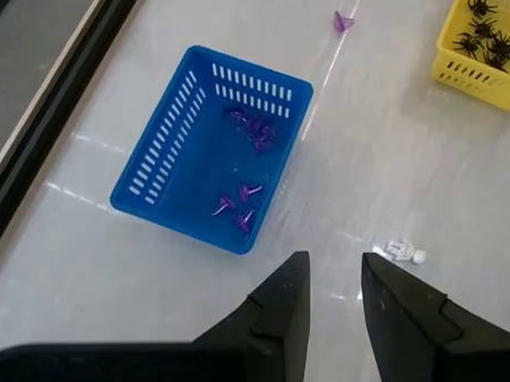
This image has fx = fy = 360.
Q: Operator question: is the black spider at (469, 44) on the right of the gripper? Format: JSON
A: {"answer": true}
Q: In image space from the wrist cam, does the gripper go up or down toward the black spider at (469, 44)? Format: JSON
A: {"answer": "up"}
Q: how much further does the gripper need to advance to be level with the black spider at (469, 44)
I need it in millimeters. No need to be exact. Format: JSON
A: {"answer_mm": 324}
